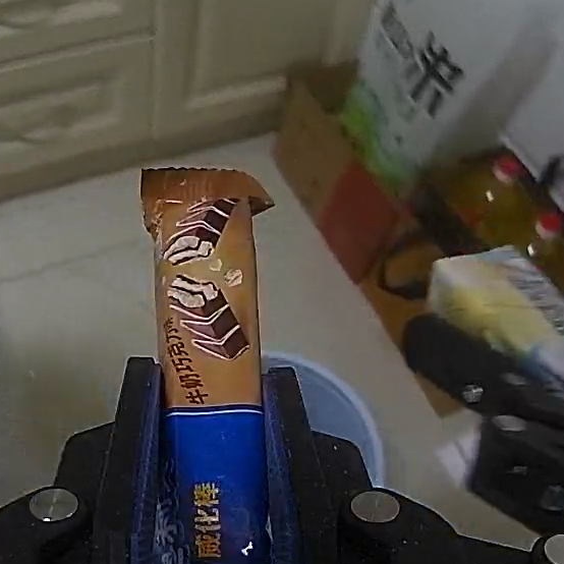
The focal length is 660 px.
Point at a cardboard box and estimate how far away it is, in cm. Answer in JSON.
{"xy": [348, 207], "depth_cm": 106.5}
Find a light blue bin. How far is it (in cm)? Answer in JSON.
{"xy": [332, 400], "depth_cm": 76.1}
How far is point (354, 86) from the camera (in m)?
1.09
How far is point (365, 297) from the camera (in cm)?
106.8
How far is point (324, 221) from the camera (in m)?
1.14
